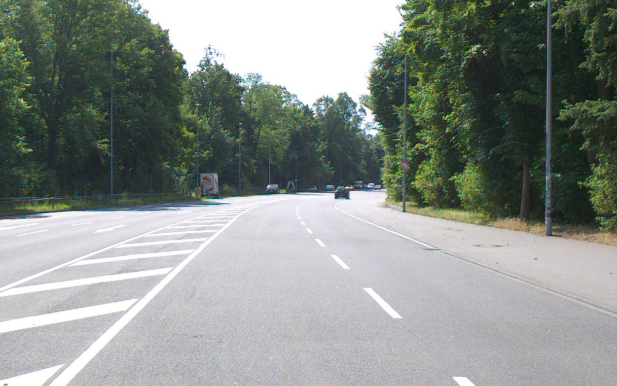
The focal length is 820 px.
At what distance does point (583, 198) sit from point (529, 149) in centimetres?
356

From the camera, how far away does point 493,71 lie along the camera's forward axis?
36.8 m

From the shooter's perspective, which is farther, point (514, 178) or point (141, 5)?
point (141, 5)

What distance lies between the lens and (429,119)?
56471 mm

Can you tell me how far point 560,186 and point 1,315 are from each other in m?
24.9

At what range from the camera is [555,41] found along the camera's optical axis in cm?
2957

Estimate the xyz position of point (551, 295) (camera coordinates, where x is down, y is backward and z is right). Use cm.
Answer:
(146, -1246, 363)

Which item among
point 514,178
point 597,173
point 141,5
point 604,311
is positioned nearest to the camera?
point 604,311

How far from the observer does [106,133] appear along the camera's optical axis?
64.4 meters

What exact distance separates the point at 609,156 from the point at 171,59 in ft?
173

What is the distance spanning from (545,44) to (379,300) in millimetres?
20869

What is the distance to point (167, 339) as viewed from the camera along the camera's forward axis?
8060 mm

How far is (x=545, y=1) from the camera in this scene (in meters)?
29.2

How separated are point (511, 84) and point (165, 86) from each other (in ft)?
145

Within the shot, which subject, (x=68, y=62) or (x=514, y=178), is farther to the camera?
(x=68, y=62)

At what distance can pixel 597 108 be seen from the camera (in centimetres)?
2513

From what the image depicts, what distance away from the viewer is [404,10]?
5383 centimetres

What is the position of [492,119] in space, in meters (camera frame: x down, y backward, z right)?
(-3.19, -37.71, 8.38)

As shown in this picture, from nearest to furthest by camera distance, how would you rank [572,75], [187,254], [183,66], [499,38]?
[187,254] < [572,75] < [499,38] < [183,66]

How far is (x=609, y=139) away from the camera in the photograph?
2991 cm

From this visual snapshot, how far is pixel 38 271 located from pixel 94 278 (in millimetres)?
1455

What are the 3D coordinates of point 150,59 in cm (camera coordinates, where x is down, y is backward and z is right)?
(-1123, -7120, -1389)

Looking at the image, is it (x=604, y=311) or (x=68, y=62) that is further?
(x=68, y=62)
